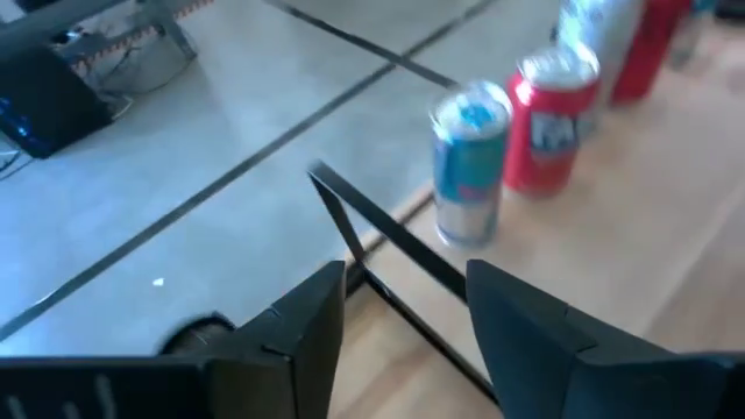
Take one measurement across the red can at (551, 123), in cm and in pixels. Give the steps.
Real size ≈ 12.7 cm
Endpoints: (549, 194), (555, 45)
Size in pixels = √((555 - 549)² + (194 - 45)²) = 149 px
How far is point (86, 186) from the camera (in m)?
1.918
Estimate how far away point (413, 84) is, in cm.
198.1
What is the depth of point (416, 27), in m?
2.340
